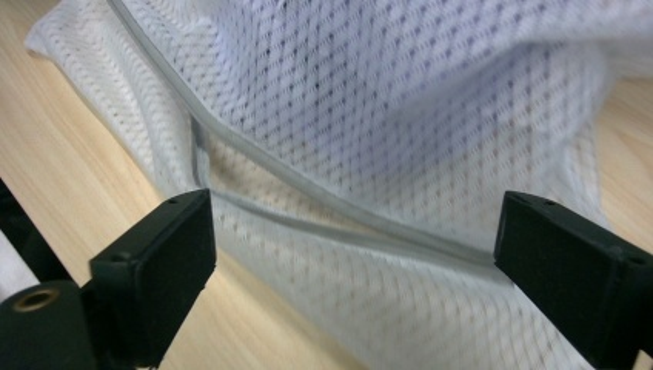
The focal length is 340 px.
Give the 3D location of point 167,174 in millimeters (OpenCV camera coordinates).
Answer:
(-92, -6, 193)

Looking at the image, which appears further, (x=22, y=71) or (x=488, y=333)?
(x=22, y=71)

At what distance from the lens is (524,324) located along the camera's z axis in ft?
0.494

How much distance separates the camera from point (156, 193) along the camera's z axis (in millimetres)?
198

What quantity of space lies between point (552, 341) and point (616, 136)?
0.389 ft

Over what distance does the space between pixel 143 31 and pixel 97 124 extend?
0.067 metres

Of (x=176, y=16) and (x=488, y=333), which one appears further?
(x=176, y=16)

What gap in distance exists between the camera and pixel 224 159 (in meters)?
0.196

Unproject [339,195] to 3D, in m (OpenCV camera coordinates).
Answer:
(0.007, 0.006, 0.178)

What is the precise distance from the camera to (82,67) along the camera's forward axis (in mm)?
229

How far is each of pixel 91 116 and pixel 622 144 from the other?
319 mm

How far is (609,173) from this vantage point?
178 millimetres

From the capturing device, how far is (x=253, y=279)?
18.0cm

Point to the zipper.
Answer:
(308,193)

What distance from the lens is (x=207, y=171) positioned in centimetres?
19.7

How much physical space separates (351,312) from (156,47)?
196mm

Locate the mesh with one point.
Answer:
(401, 100)

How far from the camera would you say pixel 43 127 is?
0.720 feet
